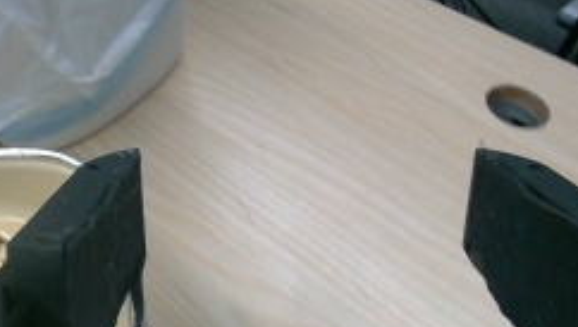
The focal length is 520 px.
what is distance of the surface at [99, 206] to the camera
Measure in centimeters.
~7.5 cm
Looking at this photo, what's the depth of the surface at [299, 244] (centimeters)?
~32.4 cm
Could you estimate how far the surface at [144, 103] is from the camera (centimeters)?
~38.8 cm
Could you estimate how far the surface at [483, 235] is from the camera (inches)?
~3.8 in
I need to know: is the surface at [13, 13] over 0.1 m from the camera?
yes
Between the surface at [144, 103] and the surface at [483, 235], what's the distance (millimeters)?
~331 mm
